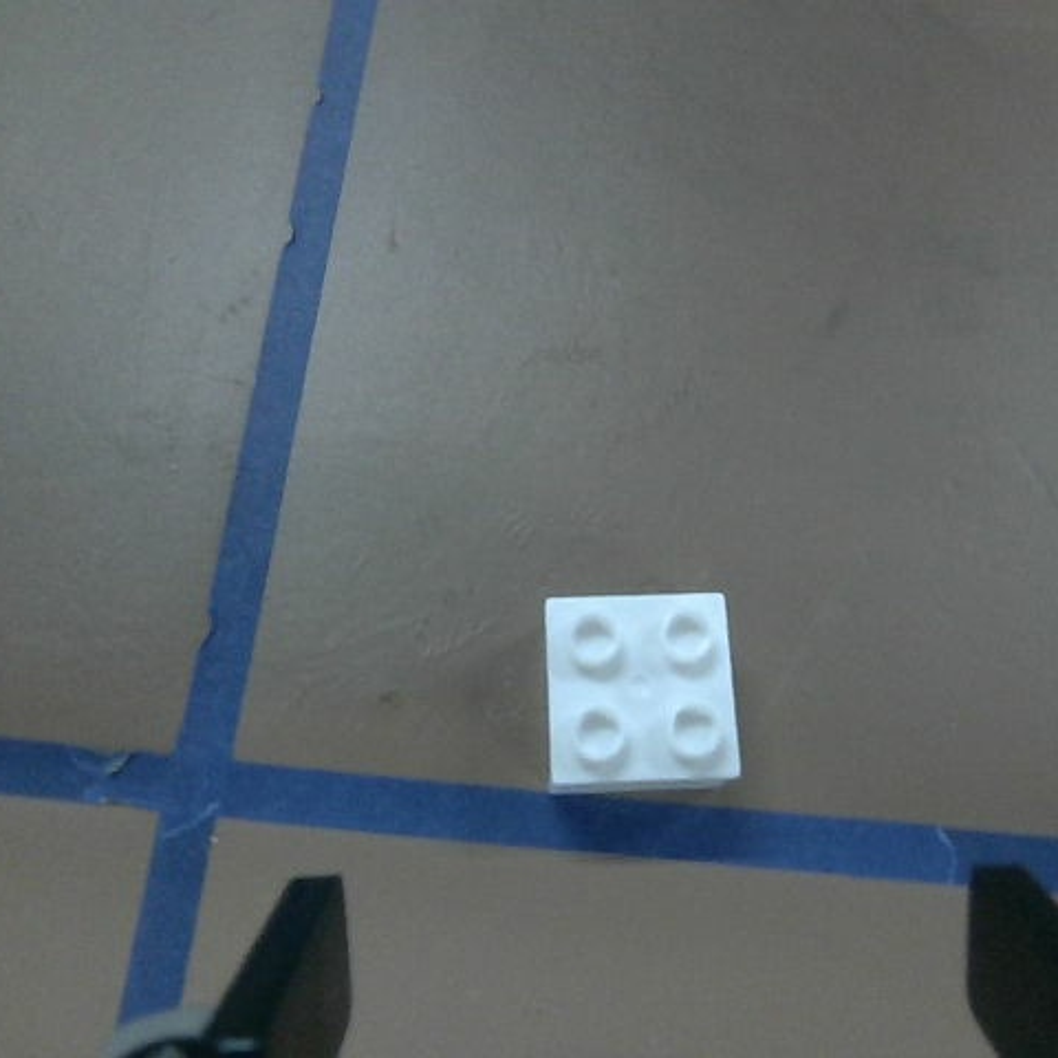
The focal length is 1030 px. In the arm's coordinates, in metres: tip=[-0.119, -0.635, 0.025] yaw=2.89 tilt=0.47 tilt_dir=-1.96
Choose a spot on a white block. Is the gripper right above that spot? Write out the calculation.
White block: pixel (642, 715)
Going straight down, the gripper lands at: (635, 899)
Gap right in the image ≈ 0.000 m
Gap up in the image ≈ 0.029 m
Image right, in the arm's axes = (cos(yaw), sin(yaw)) = (cos(2.89), sin(2.89)) = (-0.969, 0.249)
Image up, in the arm's axes = (-sin(yaw), cos(yaw)) = (-0.249, -0.969)
Move = gap right · image right + gap up · image up = 0.000 · (-0.969, 0.249) + 0.029 · (-0.249, -0.969) = (-0.007, -0.028) m
New position = tip + move = (-0.119, -0.635) + (-0.007, -0.028) = (-0.126, -0.663) m
Distance to move = √((-0.007)² + (-0.028)²) = 0.029 m
Lined up (within 0.02 m)? 0.029 ≥ 0.02, so no
